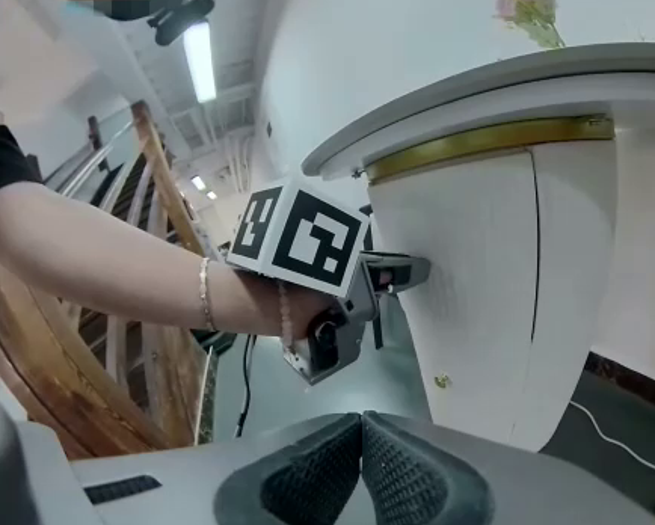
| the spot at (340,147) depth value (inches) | 8.8 |
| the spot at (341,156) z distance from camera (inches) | 9.4 |
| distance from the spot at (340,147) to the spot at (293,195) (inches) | 4.3 |
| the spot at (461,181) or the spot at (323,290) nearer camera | spot at (323,290) |
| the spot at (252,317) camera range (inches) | 7.1 |
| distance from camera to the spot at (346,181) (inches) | 64.3 |
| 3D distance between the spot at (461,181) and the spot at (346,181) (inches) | 59.9 |
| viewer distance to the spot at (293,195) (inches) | 5.9 |
